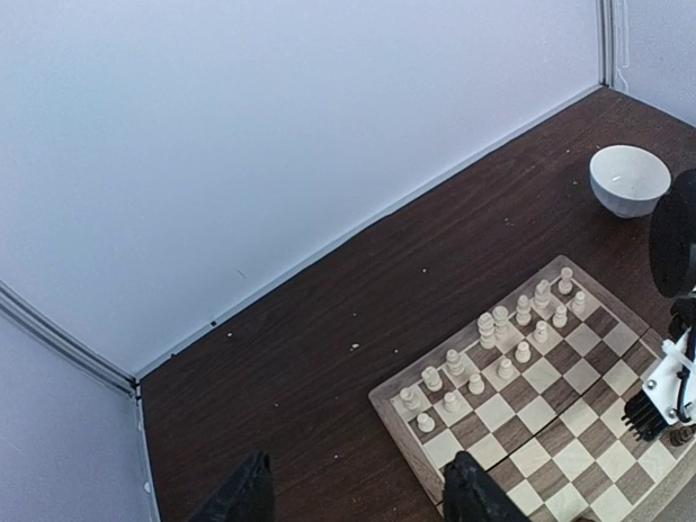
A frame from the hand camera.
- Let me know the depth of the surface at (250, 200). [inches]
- 21.0 inches
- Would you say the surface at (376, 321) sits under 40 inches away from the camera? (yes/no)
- yes
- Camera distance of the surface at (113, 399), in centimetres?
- 54.0 centimetres
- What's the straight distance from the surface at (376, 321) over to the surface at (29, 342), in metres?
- 0.527 metres
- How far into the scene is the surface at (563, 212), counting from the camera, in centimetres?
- 48.3 centimetres
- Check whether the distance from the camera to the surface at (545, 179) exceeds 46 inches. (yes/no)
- no
